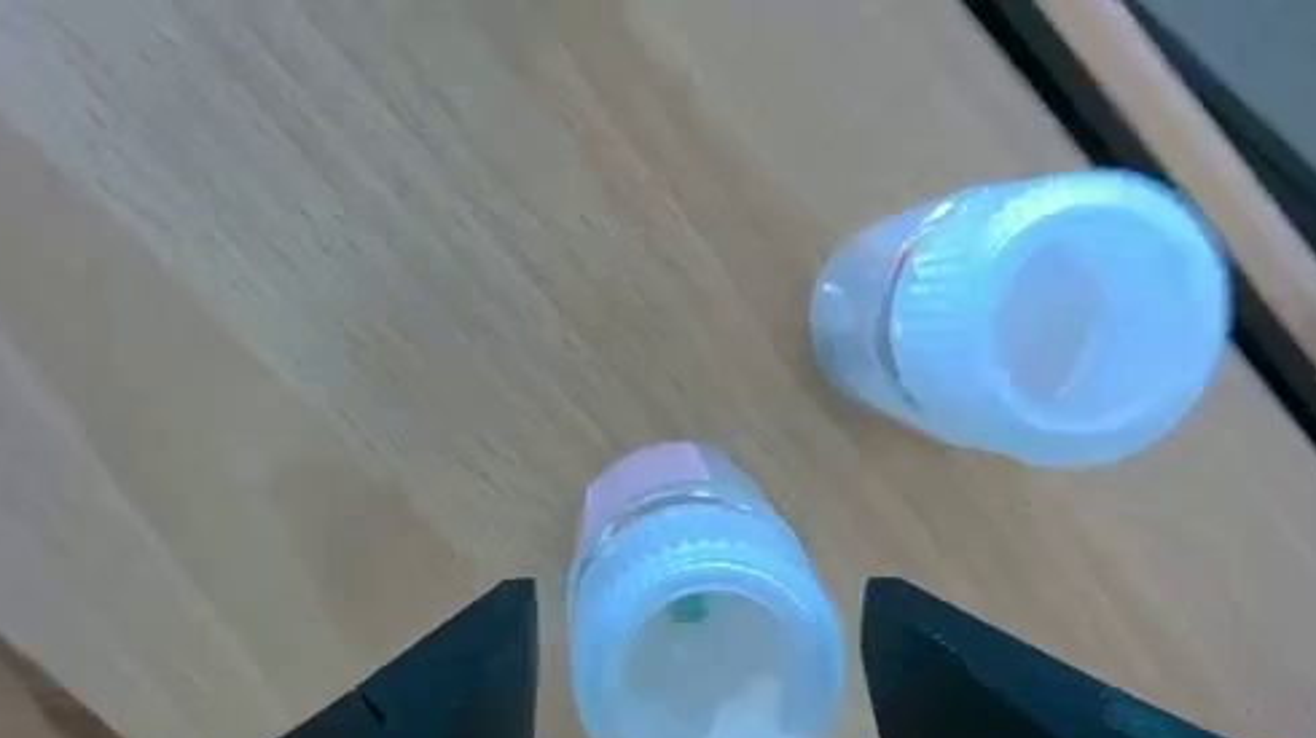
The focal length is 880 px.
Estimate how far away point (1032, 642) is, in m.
0.166
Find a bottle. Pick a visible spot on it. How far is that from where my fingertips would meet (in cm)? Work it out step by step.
Where the fingertips would meet: pixel (729, 634), depth ≈ 10.9 cm
Bottle: pixel (1024, 304), depth ≈ 9.4 cm
Ahead = object depth − fingertip depth = 9.4 − 10.9 = -1.5 cm
Right of the fingertips ≈ 3.0 cm
Down from the fingertips ≈ -3.8 cm
Distance = √(ahead² + right² + down²) = √((-1.5)² + 3.0² + (-3.8)²) = 5.1 cm
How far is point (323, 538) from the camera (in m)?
0.158
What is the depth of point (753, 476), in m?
0.158
